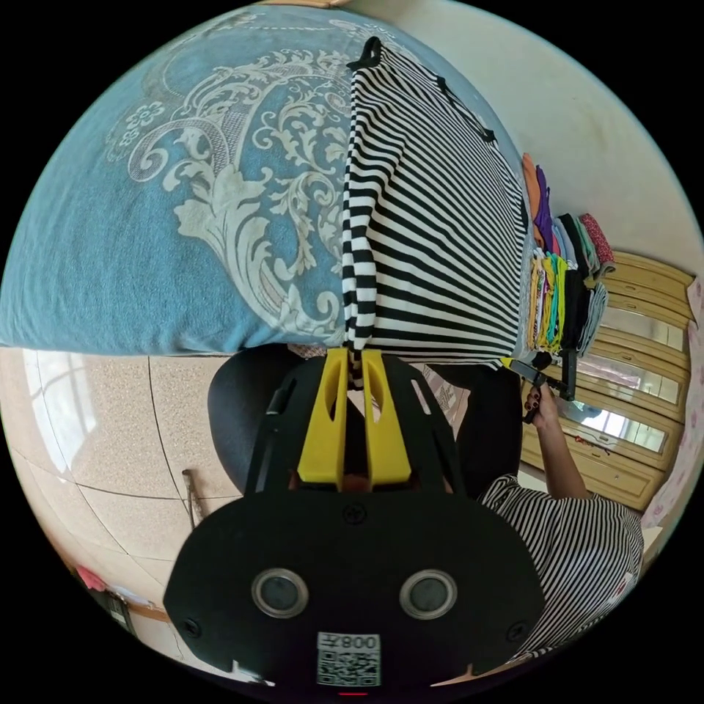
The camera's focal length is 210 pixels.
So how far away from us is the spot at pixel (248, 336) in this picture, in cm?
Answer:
21.0
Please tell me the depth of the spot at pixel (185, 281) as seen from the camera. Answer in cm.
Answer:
14.4
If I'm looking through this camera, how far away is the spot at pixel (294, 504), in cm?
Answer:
4.9
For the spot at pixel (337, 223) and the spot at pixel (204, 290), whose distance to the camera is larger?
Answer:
spot at pixel (337, 223)
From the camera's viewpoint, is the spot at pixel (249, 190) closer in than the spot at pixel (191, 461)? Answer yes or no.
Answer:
Yes.
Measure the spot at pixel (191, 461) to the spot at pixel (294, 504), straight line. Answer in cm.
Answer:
131.2
